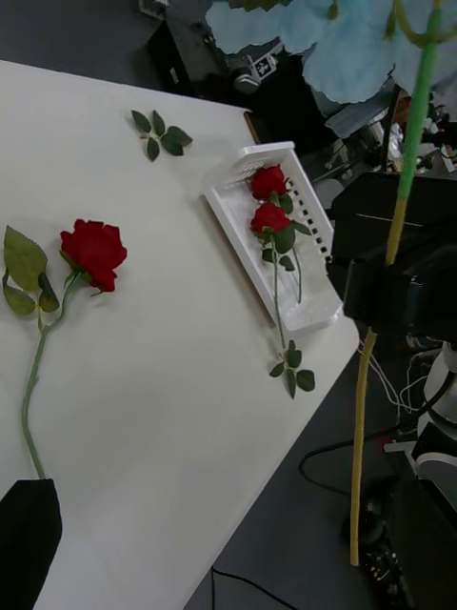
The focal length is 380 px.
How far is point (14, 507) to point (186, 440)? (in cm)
They're about 46.1 cm apart.
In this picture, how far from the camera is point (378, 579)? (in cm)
Roughly 197.7 cm.
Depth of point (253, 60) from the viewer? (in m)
I'd estimate 2.072 m.
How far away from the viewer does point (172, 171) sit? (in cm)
That's 69.5 cm.
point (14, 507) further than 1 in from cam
yep
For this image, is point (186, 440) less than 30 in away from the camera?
yep
